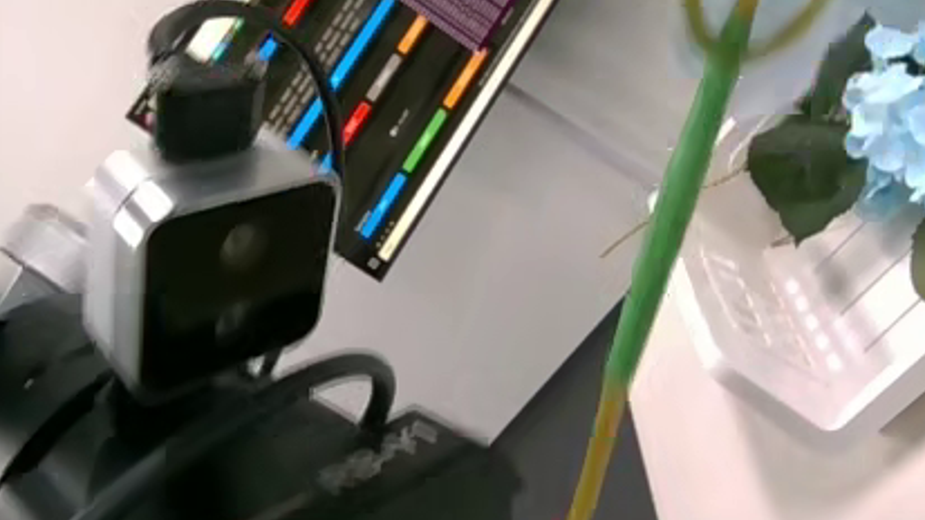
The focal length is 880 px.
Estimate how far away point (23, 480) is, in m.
0.19
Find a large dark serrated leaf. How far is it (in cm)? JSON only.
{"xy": [802, 173], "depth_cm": 66.3}
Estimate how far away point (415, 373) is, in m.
2.72
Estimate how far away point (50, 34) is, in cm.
225.6
